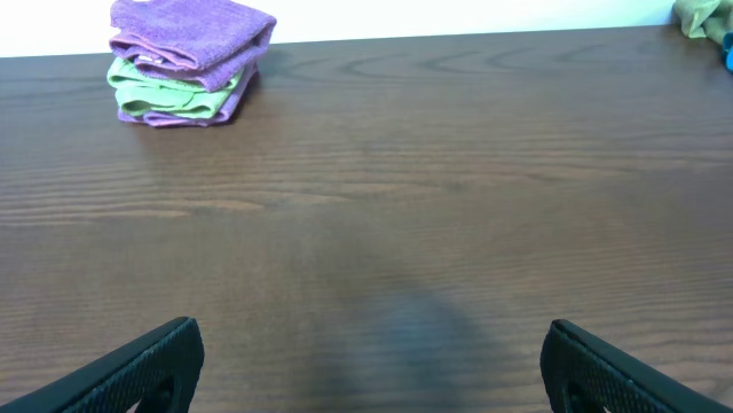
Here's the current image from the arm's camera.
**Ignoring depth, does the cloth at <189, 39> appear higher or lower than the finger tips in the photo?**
Higher

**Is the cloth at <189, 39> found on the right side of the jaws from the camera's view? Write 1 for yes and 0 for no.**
0

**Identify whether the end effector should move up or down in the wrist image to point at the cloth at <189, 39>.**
Up

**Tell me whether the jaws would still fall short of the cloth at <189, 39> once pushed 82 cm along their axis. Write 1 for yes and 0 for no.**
0

